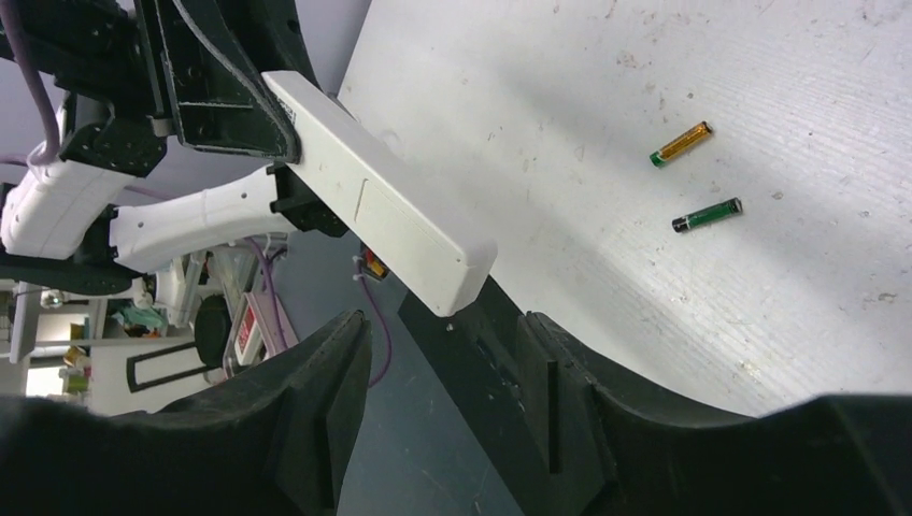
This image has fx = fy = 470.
Operator: Please report the left/right offset of the gold-orange battery located at (698, 133) from the gripper. Roughly is fine. Don't use digits.
Robot: seventeen centimetres to the right
Operator: Still short of the gold-orange battery located at (698, 133) after the jaws advance 30 centimetres straight ahead? True or false?
Robot: false
